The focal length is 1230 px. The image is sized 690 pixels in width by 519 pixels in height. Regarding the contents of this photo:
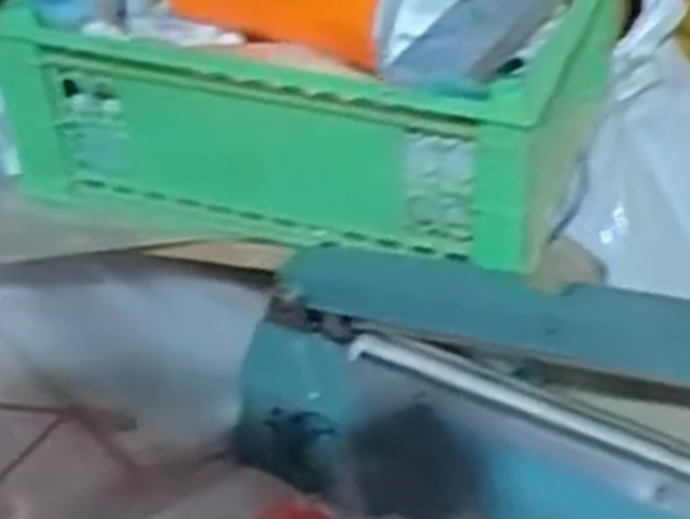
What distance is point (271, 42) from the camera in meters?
0.72

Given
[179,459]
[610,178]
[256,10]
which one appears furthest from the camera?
[610,178]

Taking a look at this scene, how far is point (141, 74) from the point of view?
650 millimetres

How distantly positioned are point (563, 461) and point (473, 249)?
12.4 cm

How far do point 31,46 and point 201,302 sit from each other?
0.20 metres

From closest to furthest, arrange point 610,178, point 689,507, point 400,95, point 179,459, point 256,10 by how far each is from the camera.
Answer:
point 689,507 < point 400,95 < point 179,459 < point 256,10 < point 610,178

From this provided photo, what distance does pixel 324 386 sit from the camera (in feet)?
2.03

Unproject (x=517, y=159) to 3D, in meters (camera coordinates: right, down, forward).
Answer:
(0.080, -0.046, 0.569)

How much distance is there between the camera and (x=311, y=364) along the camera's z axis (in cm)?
62.5

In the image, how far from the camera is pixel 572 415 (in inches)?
22.36

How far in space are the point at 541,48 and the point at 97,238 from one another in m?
0.26

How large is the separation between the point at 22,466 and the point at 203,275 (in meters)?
0.19

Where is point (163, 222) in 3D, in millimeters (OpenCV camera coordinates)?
(-101, -21, 698)

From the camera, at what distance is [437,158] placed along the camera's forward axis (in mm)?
602

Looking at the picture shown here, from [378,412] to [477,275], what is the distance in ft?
0.29

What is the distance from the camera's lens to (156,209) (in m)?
0.70

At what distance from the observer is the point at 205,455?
0.66 metres

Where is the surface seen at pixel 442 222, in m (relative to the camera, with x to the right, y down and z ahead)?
(0.049, -0.019, 0.621)

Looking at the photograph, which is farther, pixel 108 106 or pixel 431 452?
pixel 108 106

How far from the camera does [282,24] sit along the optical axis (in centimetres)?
71.3

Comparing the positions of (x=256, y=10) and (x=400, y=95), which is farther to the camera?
(x=256, y=10)

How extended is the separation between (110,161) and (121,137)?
0.69 inches
